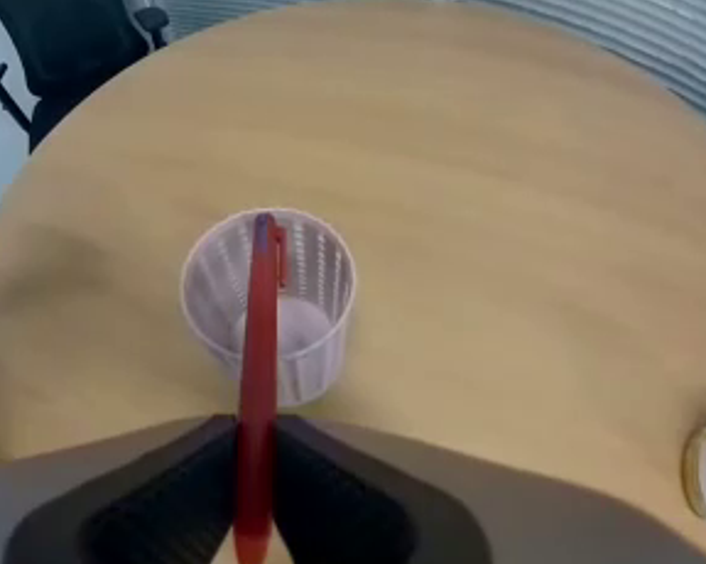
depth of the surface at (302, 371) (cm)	17.9
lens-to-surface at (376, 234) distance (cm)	30.9
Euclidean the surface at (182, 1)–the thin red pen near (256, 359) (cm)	138.4
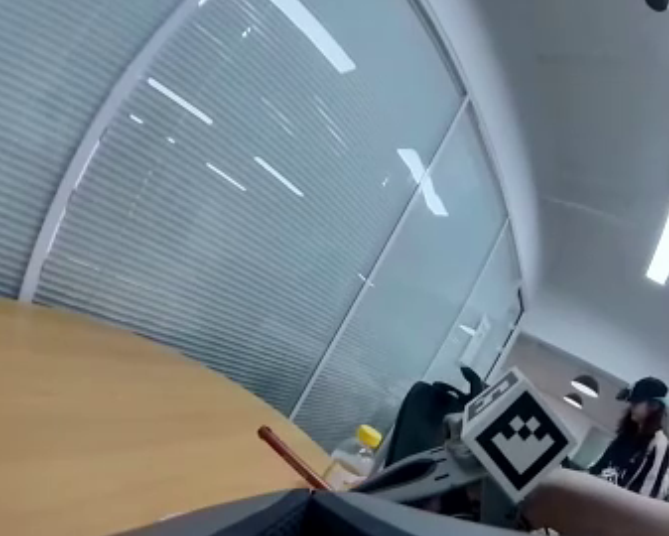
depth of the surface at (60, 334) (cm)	47.3
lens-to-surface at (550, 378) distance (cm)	401.4
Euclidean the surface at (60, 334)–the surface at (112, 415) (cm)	27.8
